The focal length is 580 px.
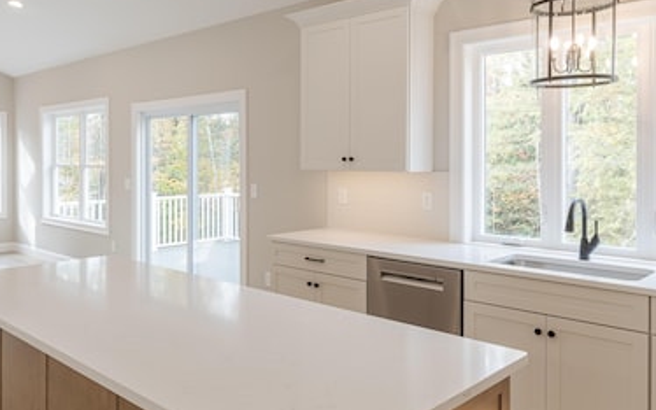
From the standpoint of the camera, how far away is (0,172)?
320 inches

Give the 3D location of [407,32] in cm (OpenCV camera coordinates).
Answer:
(48, -107, 367)

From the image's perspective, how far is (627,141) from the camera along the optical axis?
3362 mm

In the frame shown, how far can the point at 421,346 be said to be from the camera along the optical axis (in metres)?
1.81

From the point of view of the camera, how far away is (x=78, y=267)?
284 cm

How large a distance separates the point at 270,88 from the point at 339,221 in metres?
1.30

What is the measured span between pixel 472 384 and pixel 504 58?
8.95 feet

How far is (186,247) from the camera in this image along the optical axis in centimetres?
588

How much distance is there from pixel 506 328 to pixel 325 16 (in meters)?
2.29

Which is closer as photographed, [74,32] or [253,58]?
[253,58]

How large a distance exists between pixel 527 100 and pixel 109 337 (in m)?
2.88

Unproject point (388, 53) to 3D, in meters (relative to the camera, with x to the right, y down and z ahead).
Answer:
(0.37, -0.96, 3.74)

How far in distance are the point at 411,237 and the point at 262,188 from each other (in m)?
1.52

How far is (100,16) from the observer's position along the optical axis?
5508mm

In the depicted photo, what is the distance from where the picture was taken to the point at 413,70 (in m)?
3.72

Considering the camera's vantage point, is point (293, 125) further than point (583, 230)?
Yes

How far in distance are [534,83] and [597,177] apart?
91 cm

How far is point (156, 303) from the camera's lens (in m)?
2.17

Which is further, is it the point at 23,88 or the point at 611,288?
the point at 23,88

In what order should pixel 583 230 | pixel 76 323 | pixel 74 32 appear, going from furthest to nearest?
pixel 74 32 > pixel 583 230 > pixel 76 323

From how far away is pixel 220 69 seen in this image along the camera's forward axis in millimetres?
5286

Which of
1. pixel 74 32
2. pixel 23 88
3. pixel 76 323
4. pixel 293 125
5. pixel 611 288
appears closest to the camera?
pixel 76 323

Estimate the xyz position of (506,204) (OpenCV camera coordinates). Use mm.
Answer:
(1088, -11, 3818)
